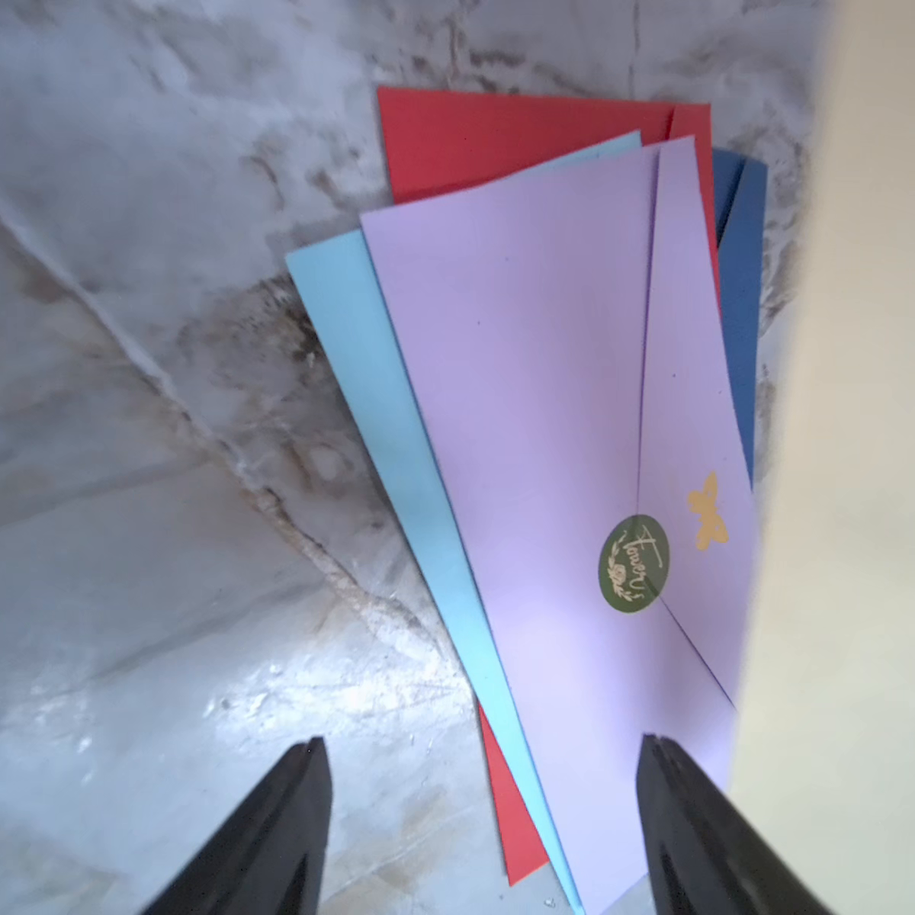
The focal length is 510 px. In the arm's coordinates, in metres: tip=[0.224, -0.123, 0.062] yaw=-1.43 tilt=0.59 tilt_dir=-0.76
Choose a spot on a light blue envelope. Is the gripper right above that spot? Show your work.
Light blue envelope: pixel (373, 357)
Where the gripper would land: (395, 644)
Error right in the picture ≈ -0.006 m
Error up in the picture ≈ 0.074 m
Picture right, in the arm's axes = (cos(yaw), sin(yaw)) = (cos(-1.43), sin(-1.43)) = (0.140, -0.990)
Picture up, in the arm's axes = (-sin(yaw), cos(yaw)) = (0.990, 0.140)
Move = error right × picture right + error up × picture up = -0.006 × (0.140, -0.990) + 0.074 × (0.990, 0.140) = (0.072, 0.016) m
Target = tip + move = (0.224, -0.123) + (0.072, 0.016) = (0.296, -0.107) m
Distance to move = √(0.072² + 0.016²) = 0.074 m
Lined up (within 0.02 m)? 0.074 ≥ 0.02, so no
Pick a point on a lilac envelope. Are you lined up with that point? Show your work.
Lilac envelope: pixel (538, 380)
Where the gripper would land: (395, 644)
Error right in the picture ≈ 0.044 m
Error up in the picture ≈ 0.068 m
Picture right, in the arm's axes = (cos(yaw), sin(yaw)) = (cos(-1.43), sin(-1.43)) = (0.140, -0.990)
Picture up, in the arm's axes = (-sin(yaw), cos(yaw)) = (0.990, 0.140)
Move = error right × picture right + error up × picture up = 0.044 × (0.140, -0.990) + 0.068 × (0.990, 0.140) = (0.073, -0.034) m
Target = tip + move = (0.224, -0.123) + (0.073, -0.034) = (0.297, -0.157) m
Distance to move = √(0.073² + (-0.034)²) = 0.081 m
Lined up (within 0.02 m)? 0.081 ≥ 0.02, so no
